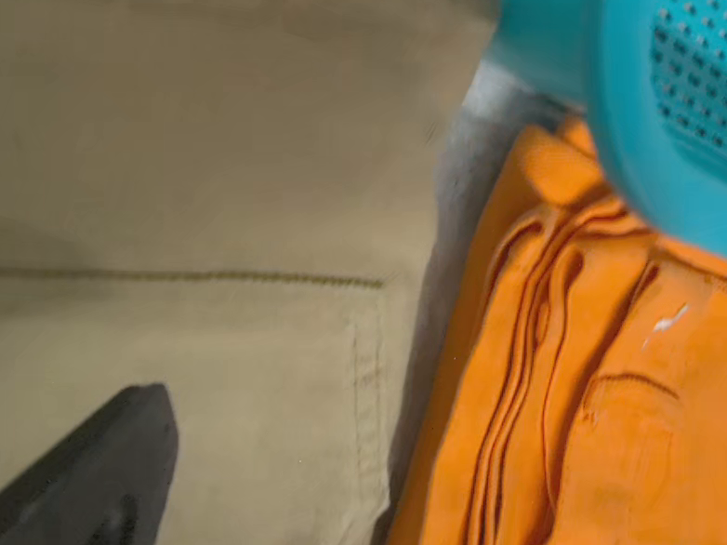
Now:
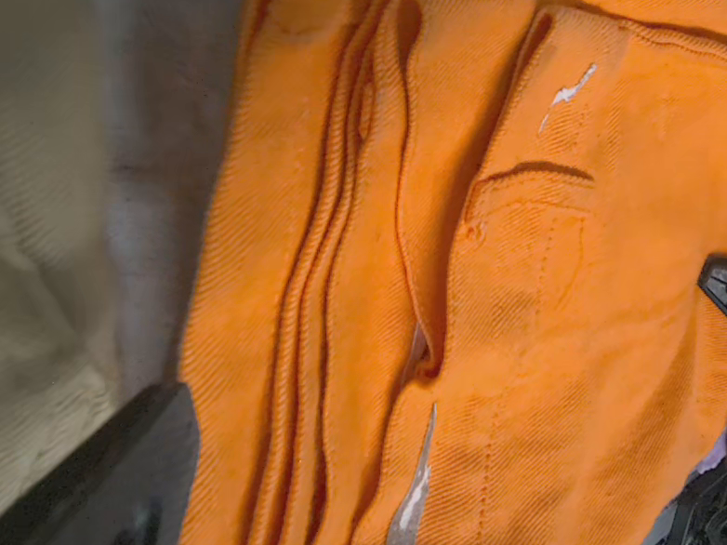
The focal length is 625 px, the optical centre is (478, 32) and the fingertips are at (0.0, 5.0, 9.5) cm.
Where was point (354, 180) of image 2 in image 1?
[530, 372]
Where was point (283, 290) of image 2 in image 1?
[481, 444]
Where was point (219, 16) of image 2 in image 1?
[454, 248]
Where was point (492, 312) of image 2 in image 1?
[594, 496]
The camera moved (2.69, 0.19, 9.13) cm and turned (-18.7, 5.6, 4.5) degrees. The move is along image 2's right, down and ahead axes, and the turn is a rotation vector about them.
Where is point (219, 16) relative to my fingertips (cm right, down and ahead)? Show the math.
In image 1: (454, 248)
Lens distortion: small
With the camera's turn undone = (454, 248) rotated by (18.7, -5.6, -4.5) degrees = (403, 40)
Shift in x = 403 - 219 = 184 px
Pixels from centre = 403 - 478 = -75 px
Depth = (focal length × move right - pixels from centre × move ahead) / shift = (625 × 2.69 - (-75) × 9.13) / 184 = (1681.25 - (-684.75)) / 184 = 2366 / 184 = 12.9 cm
Right of the camera = (x - centre x) × depth / focal length = (219 - 478) × 12.9 / 625 = -5.3 cm
Down from the camera = (y - centre y) × depth / focal length = (16 - 32) × 12.9 / 625 = -0.3 cm
Offset = (right, down, depth) - fingertips = (-5.3, -0.3, 12.9) - (0.0, 5.0, 9.5) = (-5.3, -5.3, 3.4) cm
Would the fingertips close on that exact spot? no
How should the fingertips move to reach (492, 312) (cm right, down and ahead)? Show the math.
In image 1: (594, 496)
Lens distortion: small, but non-square pixels can throw off triangulation
Depth ≈ 19.5 cm
Right of the camera ≈ 0.4 cm
Down from the camera ≈ 8.2 cm
Offset = (right, down, depth) - fingertips = (0.4, 8.2, 19.5) - (0.0, 5.0, 9.5) = (0.4, 3.2, 10.0) cm
Would the fingertips close on that exact spot? no
